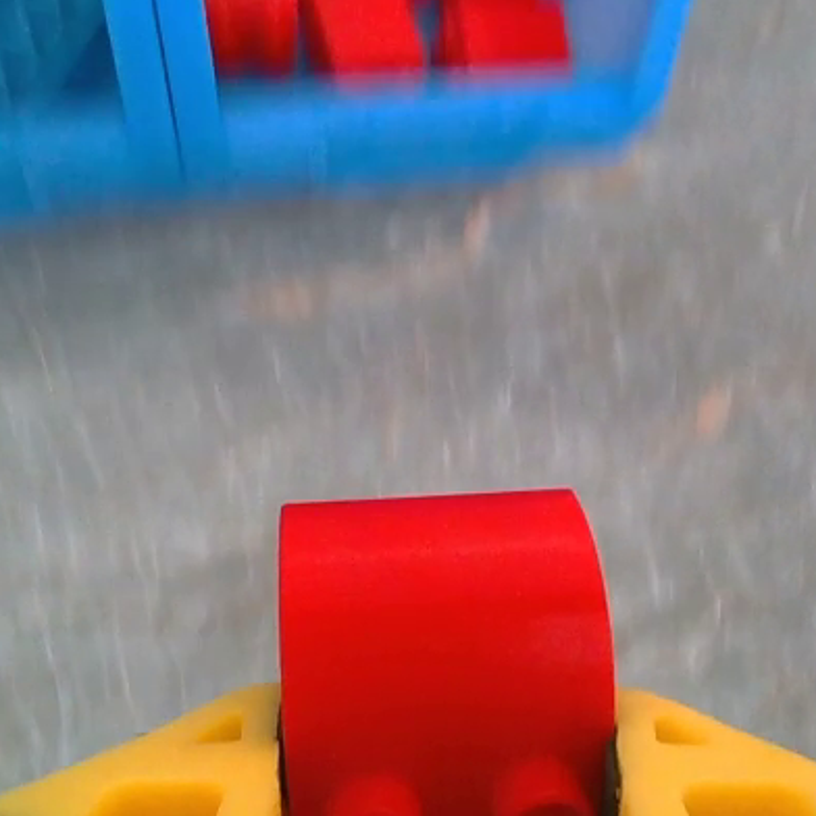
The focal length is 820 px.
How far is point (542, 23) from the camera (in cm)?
28.7
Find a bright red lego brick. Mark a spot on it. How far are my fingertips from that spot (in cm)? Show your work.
Where the fingertips would meet: pixel (447, 738), depth ≈ 9.4 cm
Bright red lego brick: pixel (450, 650), depth ≈ 7.6 cm
Ahead = object depth − fingertip depth = 7.6 − 9.4 = -1.8 cm
Right of the fingertips ≈ 0.0 cm
Down from the fingertips ≈ -1.5 cm
Total distance = √(ahead² + right² + down²) = √((-1.8)² + 0.0² + (-1.5)²) = 2.3 cm
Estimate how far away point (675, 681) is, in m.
0.29
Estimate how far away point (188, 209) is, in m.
0.28
